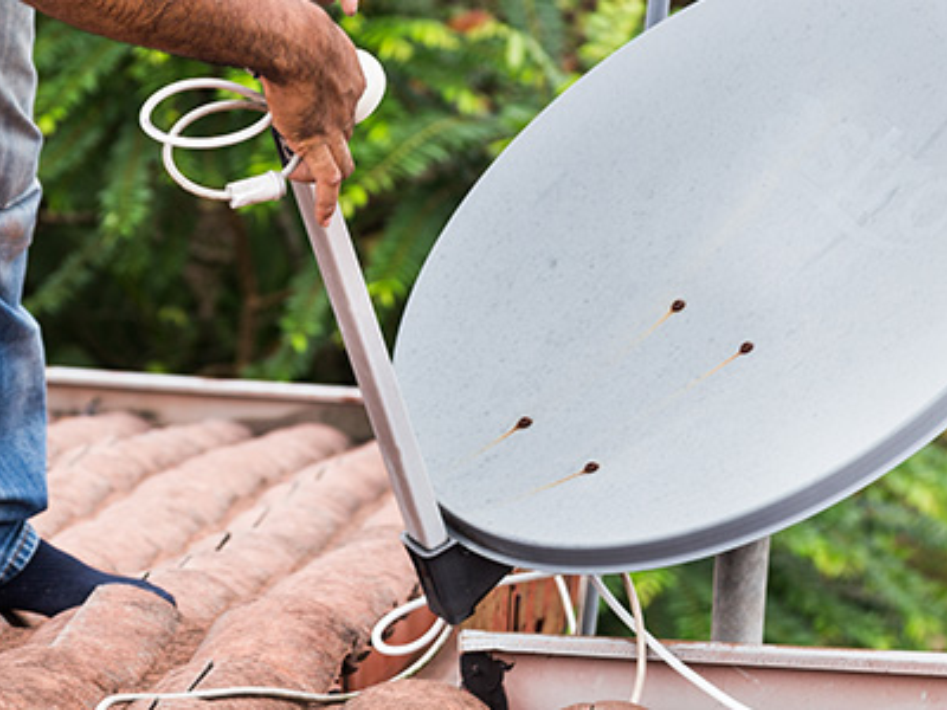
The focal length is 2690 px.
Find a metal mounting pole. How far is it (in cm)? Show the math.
Pixel: (372, 372)
Endpoints: (306, 183), (434, 547)
Span in the image = √((434 - 306)² + (547 - 183)²) = 386 px
Actual span ≈ 33.0 cm
Distance = focal length · actual span / span in the image = 2690 · 33.0 / 386 = 230.0 cm
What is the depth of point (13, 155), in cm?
267.1
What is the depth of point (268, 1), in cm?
216.5
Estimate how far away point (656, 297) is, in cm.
256.2
